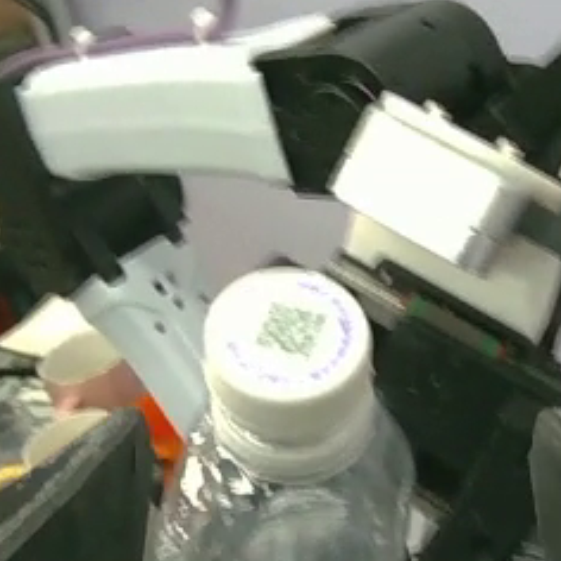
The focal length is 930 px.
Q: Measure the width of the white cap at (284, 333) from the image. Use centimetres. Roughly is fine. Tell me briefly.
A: My estimate is 3 centimetres.
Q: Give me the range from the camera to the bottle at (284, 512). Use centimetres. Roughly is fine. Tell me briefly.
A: The bottle at (284, 512) sits about 19 centimetres away.
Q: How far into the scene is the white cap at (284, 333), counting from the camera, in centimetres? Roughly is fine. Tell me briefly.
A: Depth: 16 centimetres.
